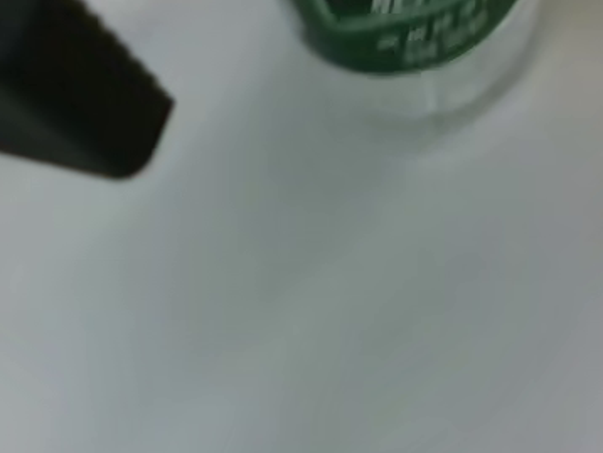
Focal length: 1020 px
| distance camera to the spot at 204,19 | 29.2 cm |
| direct distance the spot at 304,356–the spot at 474,157 | 6.4 cm |
| the spot at 304,356 z-depth | 24.7 cm |
| the spot at 440,334 camera distance | 23.8 cm |
| depth of the spot at 474,157 | 25.2 cm |
| Distance (the spot at 204,19, the spot at 349,143) | 6.1 cm |
| which farther the spot at 349,143 or the spot at 474,420 | The spot at 349,143 |
| distance from camera to the spot at 507,396 | 22.9 cm |
